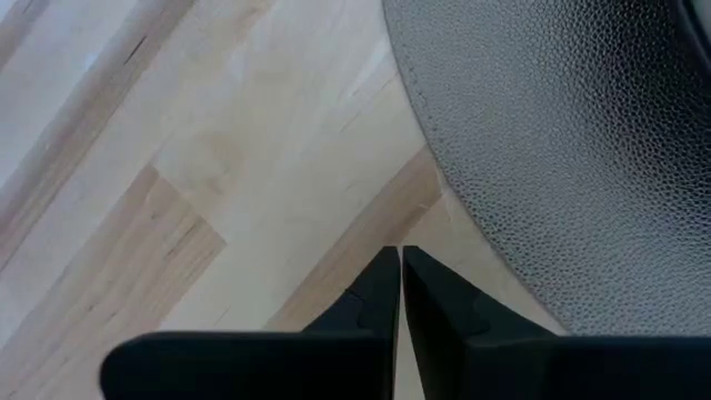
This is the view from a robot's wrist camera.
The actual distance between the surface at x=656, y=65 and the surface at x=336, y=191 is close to 4.0 in.
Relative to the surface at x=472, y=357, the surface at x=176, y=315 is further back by 3.4 in.
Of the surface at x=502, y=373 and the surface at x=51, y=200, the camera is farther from the surface at x=51, y=200.
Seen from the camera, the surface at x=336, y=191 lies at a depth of 4.9 in.
